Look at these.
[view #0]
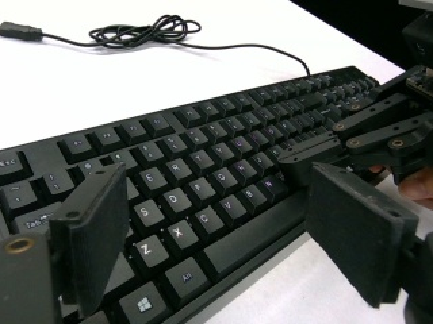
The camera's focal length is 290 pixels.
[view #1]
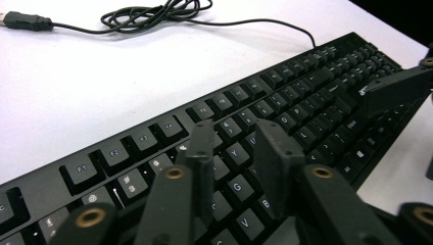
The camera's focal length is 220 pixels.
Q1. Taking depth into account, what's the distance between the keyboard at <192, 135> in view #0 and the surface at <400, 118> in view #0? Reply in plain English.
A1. About 137 mm apart.

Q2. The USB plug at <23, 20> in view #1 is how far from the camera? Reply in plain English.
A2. Looks like 197 mm.

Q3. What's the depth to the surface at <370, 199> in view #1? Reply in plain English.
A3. The surface at <370, 199> in view #1 sits about 183 mm away.

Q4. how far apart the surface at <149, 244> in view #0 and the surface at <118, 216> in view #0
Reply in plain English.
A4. Straight line: 61 mm.

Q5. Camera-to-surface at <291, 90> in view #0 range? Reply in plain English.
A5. Around 298 mm.

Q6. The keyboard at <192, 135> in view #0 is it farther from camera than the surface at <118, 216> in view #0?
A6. yep

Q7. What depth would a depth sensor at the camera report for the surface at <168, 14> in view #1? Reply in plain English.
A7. Close to 252 mm.

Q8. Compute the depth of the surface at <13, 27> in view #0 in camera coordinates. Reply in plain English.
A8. Looks like 253 mm.

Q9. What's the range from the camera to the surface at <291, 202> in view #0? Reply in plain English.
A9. It's roughly 198 mm from the lens.

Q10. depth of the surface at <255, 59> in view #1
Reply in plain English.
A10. I'd estimate 258 mm.

